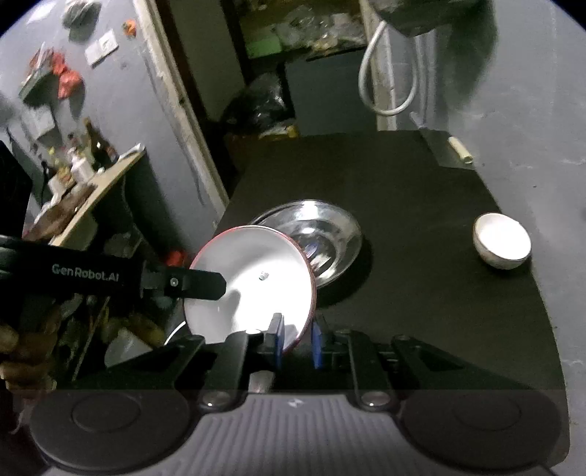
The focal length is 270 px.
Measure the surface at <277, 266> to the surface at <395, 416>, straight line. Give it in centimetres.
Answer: 13.3
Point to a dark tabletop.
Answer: <421, 292>
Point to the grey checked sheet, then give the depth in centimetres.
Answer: Not in the image.
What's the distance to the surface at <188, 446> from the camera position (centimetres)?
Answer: 3.8
